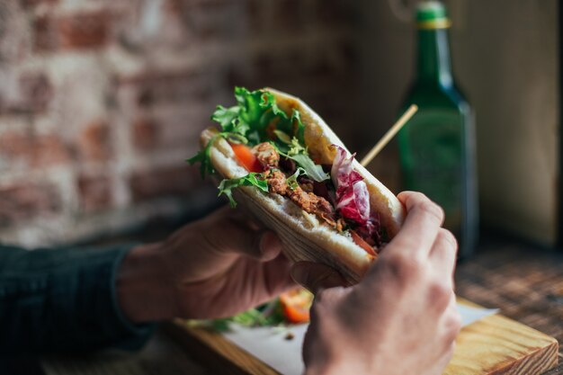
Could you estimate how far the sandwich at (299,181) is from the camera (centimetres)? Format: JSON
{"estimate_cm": 83.7}
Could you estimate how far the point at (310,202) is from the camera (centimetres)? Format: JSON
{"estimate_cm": 80.9}
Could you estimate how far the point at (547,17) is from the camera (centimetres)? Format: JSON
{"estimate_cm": 108.4}
